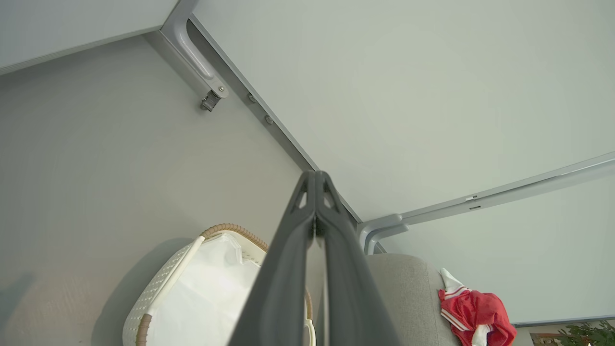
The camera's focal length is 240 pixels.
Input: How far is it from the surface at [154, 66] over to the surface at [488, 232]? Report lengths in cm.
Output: 121.1 cm.
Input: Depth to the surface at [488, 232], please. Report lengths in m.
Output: 0.861 m.
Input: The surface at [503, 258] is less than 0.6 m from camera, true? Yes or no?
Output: No.
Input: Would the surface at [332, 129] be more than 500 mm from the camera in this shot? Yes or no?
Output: Yes.
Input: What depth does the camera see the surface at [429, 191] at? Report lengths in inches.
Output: 31.8 in.
